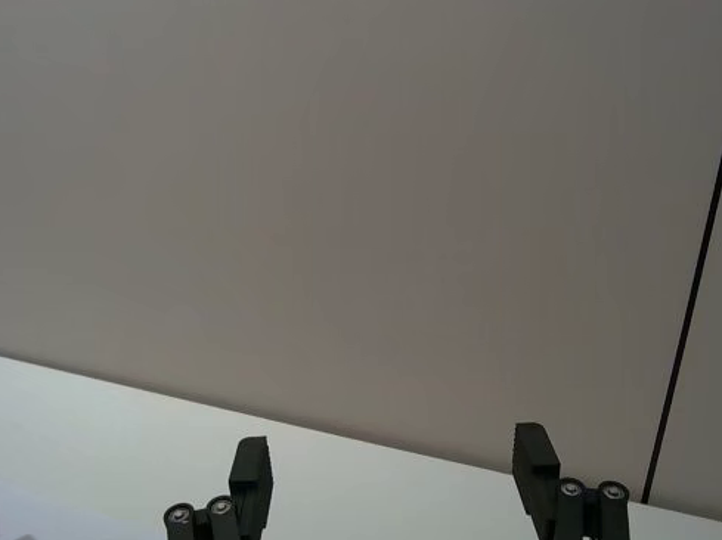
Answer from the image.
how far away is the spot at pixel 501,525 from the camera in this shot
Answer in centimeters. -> I'd say 39.1 cm.
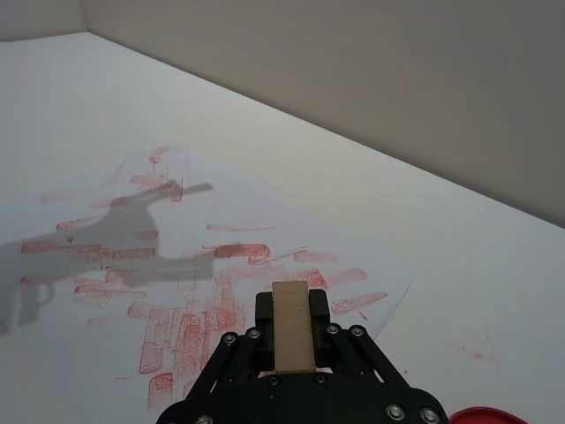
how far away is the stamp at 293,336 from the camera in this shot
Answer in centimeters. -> I'd say 14.4 cm.
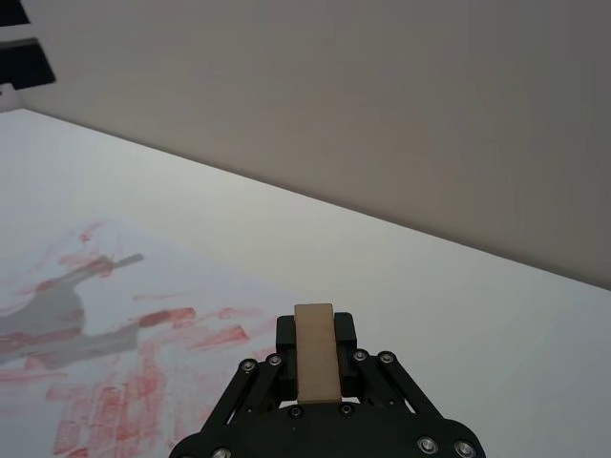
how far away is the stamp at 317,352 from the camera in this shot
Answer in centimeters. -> I'd say 14.7 cm.
